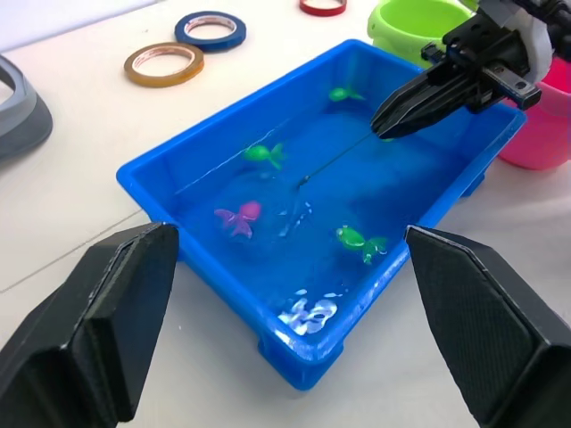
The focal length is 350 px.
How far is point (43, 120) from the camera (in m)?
0.381
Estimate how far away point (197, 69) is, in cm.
47.3
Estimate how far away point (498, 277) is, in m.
0.065
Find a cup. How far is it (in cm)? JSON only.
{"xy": [393, 30], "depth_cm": 35.4}
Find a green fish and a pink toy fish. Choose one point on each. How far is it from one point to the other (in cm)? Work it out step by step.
Green fish: at (259, 153), depth ≈ 32.9 cm
Pink toy fish: at (248, 213), depth ≈ 29.7 cm
Offset across the image ≈ 5.6 cm
Depth offset = 32.9 - 29.7 = 3.2 cm
Distance = sqrt(offset across the image^2 + depth offset^2) = sqrt(5.6^2 + 3.2^2) = 6.4 cm
